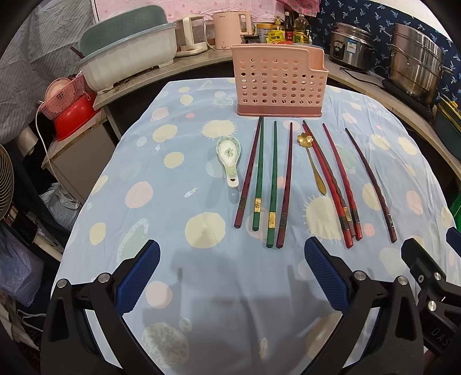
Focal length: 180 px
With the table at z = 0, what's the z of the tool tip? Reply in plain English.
The tips are 54 mm up.
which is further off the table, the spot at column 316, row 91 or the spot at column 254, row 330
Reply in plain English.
It's the spot at column 316, row 91.
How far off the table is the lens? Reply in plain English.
It's 177 mm up.
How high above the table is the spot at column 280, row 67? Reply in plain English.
Its height is 108 mm.
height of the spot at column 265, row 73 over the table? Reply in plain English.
Its height is 94 mm.
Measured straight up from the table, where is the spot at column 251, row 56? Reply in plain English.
It's 126 mm up.
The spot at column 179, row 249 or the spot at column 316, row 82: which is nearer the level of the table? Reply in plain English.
The spot at column 179, row 249 is lower.
